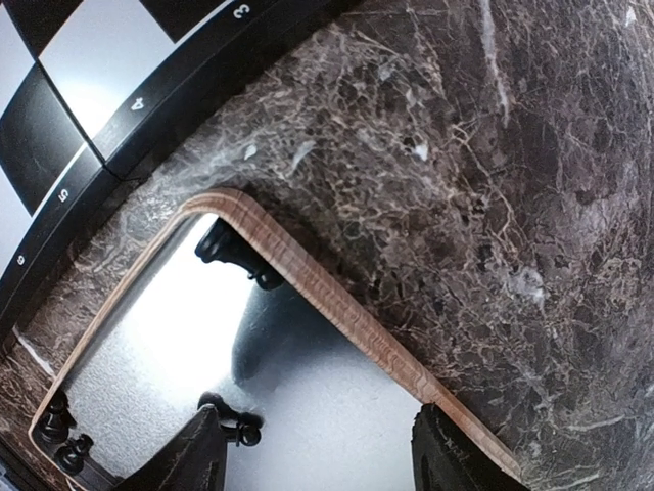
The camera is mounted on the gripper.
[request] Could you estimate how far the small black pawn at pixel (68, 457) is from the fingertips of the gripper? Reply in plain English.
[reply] Roughly 0.135m.
